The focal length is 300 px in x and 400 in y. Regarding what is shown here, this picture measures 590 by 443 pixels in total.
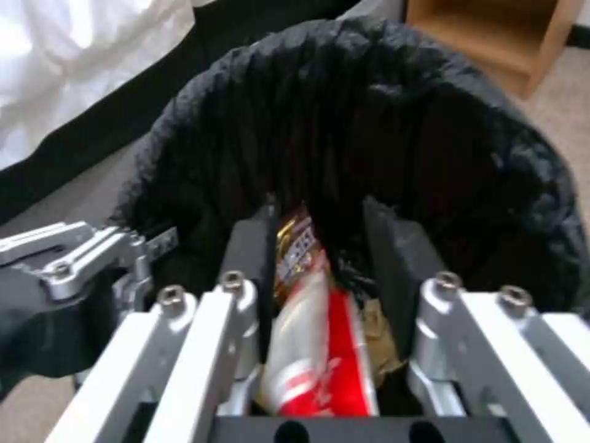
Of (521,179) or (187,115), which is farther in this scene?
(187,115)

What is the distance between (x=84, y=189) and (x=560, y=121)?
3.763ft

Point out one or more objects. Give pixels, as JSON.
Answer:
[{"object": "brown-gold snack wrapper", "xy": [297, 245]}, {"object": "red-and-white packet", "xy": [313, 351]}]

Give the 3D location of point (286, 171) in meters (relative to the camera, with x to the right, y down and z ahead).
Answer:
(-0.007, -0.030, 0.243)

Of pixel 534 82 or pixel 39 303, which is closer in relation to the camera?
pixel 39 303

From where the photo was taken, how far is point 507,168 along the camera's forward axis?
155 mm

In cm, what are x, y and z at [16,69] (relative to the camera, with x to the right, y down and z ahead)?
(-35.8, -14.7, 38.1)

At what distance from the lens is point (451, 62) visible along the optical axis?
16.7cm

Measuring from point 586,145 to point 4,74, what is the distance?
3.729 ft

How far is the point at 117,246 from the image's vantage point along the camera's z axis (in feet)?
0.517

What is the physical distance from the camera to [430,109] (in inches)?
7.02

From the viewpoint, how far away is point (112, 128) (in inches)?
21.55

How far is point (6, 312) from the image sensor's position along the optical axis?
0.387 ft

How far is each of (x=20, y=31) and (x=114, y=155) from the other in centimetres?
22.4

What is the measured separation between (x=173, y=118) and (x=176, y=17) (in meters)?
0.374

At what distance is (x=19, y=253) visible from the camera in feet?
0.466

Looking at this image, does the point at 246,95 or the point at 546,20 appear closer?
the point at 246,95

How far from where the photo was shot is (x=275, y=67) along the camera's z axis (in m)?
0.202
